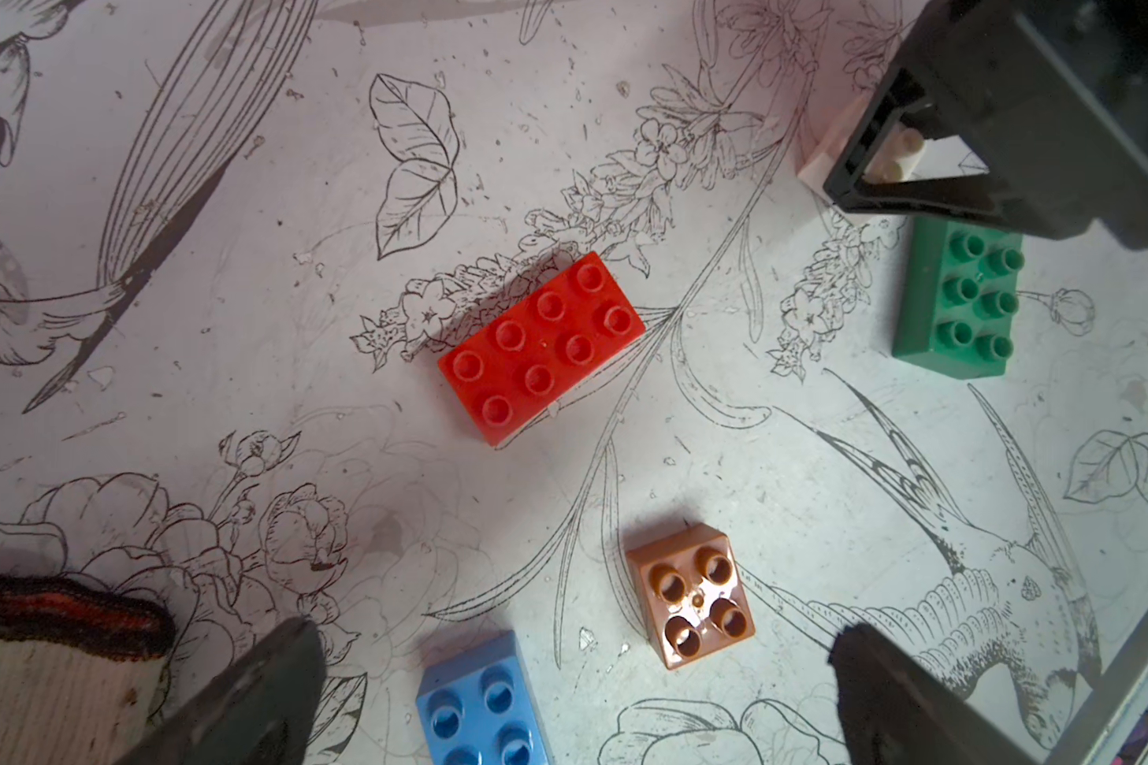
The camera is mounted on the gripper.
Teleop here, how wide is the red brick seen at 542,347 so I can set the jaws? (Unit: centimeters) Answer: ~3.2 centimeters.
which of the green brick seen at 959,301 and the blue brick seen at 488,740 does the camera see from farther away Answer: The green brick.
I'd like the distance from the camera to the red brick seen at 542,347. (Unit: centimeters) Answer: ~17.3 centimeters.
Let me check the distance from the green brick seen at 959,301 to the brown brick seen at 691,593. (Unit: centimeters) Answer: ~13.9 centimeters.
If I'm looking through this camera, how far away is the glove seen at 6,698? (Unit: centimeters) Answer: ~15.1 centimeters.
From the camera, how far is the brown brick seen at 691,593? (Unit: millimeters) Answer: ~169 millimeters.
